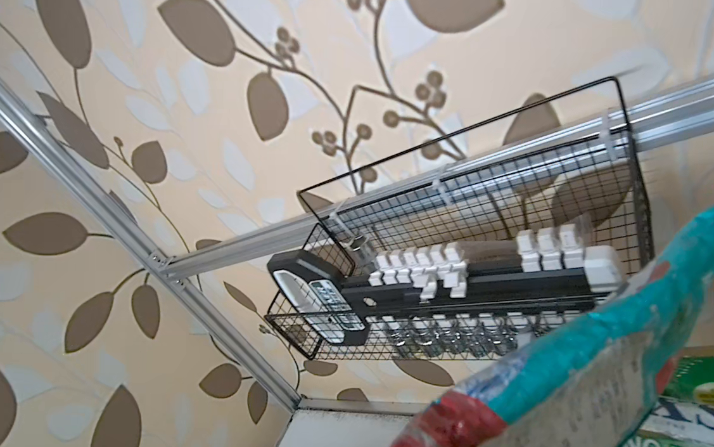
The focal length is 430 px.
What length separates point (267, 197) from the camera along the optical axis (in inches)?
25.02

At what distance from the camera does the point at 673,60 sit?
0.328 metres

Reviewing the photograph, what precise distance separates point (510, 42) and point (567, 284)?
0.675 feet

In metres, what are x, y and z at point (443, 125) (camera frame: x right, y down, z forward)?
(0.091, -0.094, 0.444)

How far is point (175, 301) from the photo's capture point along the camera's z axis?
35.73 inches

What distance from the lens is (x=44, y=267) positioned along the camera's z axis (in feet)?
2.473

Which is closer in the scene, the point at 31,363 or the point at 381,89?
the point at 381,89

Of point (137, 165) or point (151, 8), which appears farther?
point (137, 165)

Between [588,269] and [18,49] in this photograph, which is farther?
[18,49]

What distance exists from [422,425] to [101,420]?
0.871 metres

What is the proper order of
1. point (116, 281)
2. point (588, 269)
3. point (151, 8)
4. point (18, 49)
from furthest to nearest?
point (116, 281), point (18, 49), point (151, 8), point (588, 269)

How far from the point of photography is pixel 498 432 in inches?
3.49

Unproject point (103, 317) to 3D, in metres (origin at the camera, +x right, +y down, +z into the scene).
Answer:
(-0.461, 0.165, 0.802)

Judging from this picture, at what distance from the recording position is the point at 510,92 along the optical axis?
39.7cm

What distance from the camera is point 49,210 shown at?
779 mm

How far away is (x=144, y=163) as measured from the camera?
0.716 meters

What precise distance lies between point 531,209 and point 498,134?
0.289 ft

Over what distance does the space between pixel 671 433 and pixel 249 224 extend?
1.971ft

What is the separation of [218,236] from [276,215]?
16.1 centimetres

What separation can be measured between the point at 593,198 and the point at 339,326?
11.34 inches

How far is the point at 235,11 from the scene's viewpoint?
477 mm

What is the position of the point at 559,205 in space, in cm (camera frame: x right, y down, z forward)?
(21.4, -1.6, 43.7)

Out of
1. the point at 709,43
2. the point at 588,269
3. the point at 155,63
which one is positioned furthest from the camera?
the point at 155,63
